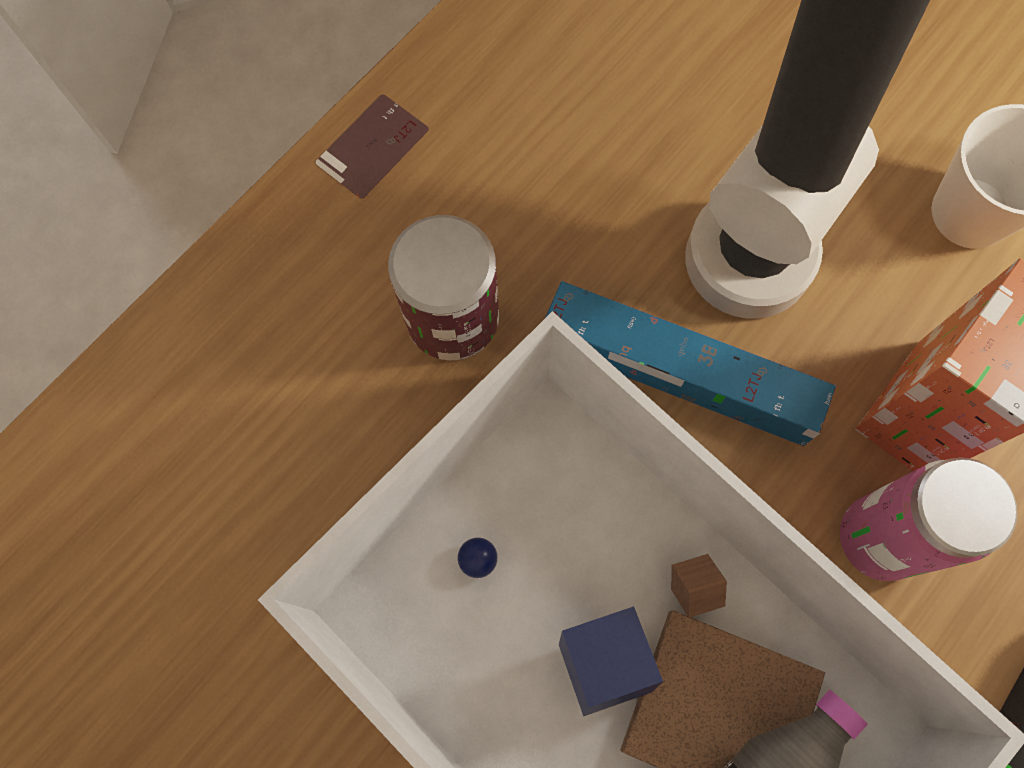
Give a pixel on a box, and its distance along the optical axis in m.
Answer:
(697,366), 0.704 m

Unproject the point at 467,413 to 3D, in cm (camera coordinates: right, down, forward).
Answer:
(-2.9, 1.9, 62.5)

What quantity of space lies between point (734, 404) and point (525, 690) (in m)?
0.255

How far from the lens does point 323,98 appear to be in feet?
5.254

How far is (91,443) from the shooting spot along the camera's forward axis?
73.6cm

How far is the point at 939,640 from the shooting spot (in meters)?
0.689

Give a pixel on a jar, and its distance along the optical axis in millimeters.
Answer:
(929, 520), 567 millimeters

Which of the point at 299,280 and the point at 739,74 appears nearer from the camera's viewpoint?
the point at 299,280

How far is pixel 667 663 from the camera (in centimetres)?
66.2

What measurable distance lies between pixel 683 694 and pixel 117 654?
40.3 centimetres

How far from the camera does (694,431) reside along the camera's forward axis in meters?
0.734

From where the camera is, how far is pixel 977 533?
0.565 m

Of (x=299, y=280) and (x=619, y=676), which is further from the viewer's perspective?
(x=299, y=280)

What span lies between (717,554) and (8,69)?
1.510 meters

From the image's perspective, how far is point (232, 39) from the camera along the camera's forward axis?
1.636 m

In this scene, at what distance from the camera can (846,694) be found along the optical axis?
67.6 centimetres

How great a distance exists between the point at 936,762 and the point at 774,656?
116mm

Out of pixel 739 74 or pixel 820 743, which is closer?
pixel 820 743

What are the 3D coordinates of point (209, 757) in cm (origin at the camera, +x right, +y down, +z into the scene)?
(-21.1, 26.1, 67.1)
